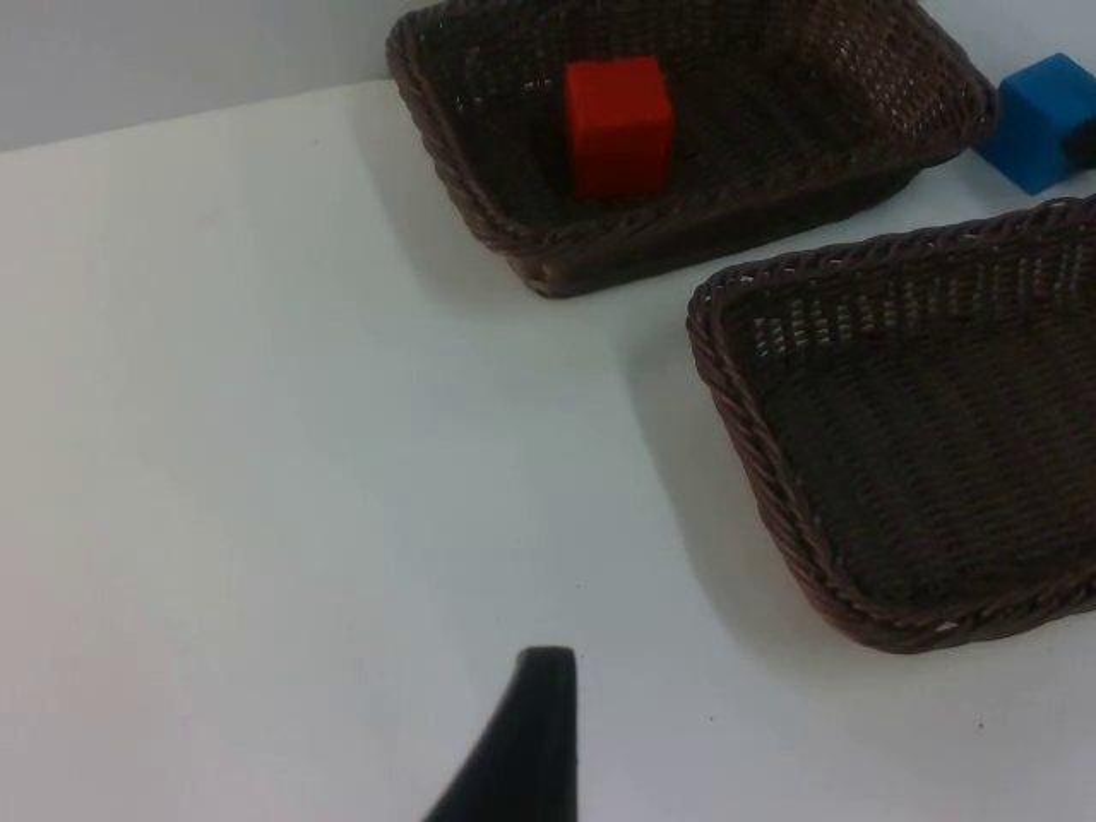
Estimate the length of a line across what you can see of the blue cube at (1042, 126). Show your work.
Real size ≈ 6.6 cm
Endpoints: (1017, 74), (1067, 177)
Size in pixels = sqrt((1067 - 1017)^2 + (177 - 74)^2) = 114 px
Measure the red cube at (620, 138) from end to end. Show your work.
Real size ≈ 6.8 cm
Endpoints: (615, 61), (625, 194)
Size in pixels = sqrt((625 - 615)^2 + (194 - 61)^2) = 133 px
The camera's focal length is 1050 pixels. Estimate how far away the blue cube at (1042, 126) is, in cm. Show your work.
Distance = focal length * real size / size in pixels = 1050 * 6.6 / 114 = 60.8 cm
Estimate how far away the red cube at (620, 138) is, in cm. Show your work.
Distance = focal length * real size / size in pixels = 1050 * 6.8 / 133 = 53.7 cm
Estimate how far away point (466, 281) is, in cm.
56.0
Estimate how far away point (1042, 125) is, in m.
0.580
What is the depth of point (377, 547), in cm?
47.0
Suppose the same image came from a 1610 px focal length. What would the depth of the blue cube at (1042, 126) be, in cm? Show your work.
Distance = focal length * real size / size in pixels = 1610 * 6.6 / 114 = 93.2 cm
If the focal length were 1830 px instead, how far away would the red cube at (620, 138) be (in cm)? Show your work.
Distance = focal length * real size / size in pixels = 1830 * 6.8 / 133 = 93.6 cm
